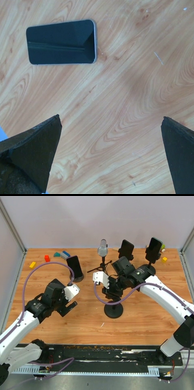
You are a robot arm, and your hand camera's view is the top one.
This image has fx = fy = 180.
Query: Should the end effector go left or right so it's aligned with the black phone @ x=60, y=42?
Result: left
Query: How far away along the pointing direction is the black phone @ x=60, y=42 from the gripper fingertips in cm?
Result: 18.7 cm
